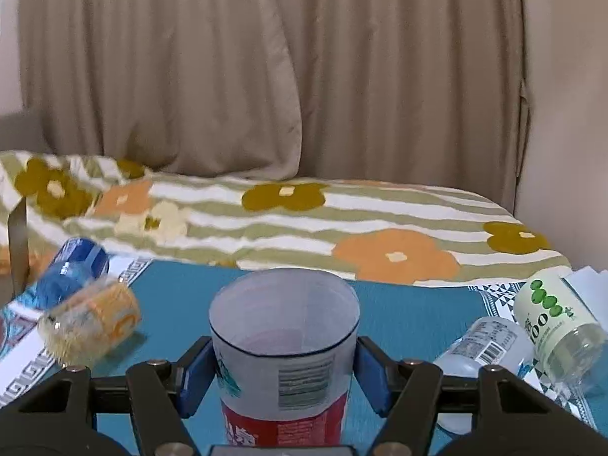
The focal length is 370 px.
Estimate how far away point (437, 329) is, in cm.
31.5
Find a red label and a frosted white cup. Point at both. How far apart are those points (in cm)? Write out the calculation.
Red label: pixel (324, 428), depth ≈ 12.6 cm
Frosted white cup: pixel (282, 327), depth ≈ 12.2 cm
Difference in the image plane ≈ 4.3 cm
Depth difference = 12.6 − 12.2 = 0.4 cm
Total distance = √(difference in the image plane² + depth difference²) = √(4.3² + 0.4²) = 4.3 cm
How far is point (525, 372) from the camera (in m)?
0.21
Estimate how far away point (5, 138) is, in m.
1.18
